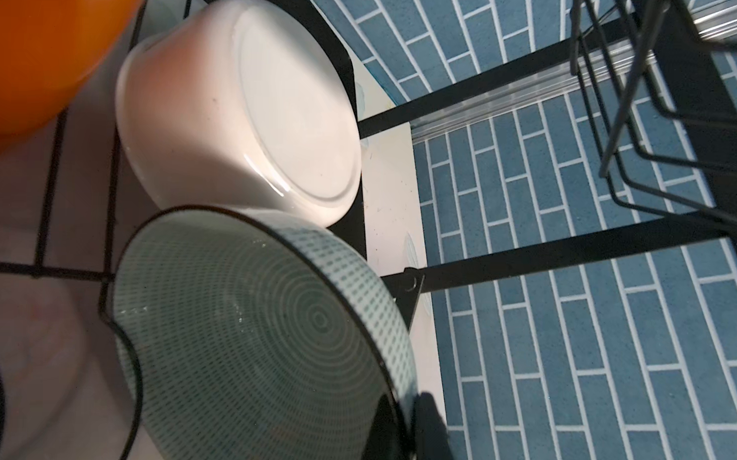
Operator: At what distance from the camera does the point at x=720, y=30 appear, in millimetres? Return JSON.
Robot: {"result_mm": 407}
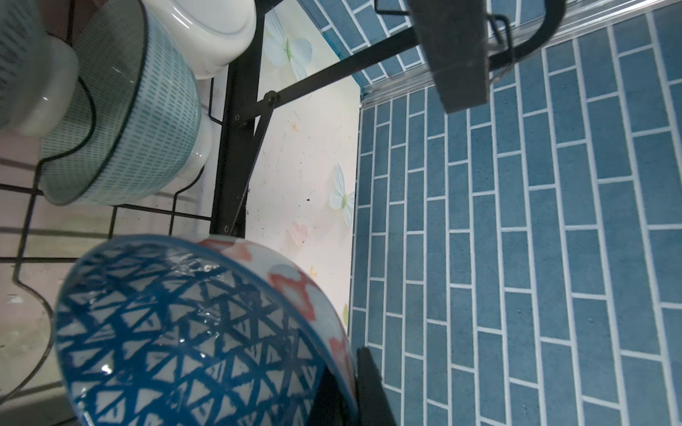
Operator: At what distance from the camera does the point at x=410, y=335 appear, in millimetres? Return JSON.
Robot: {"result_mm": 452}
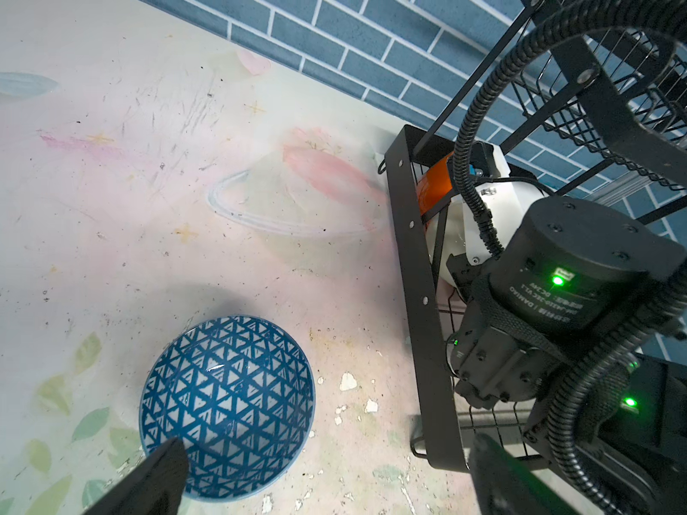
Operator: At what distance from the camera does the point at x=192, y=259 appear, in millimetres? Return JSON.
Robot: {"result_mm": 294}
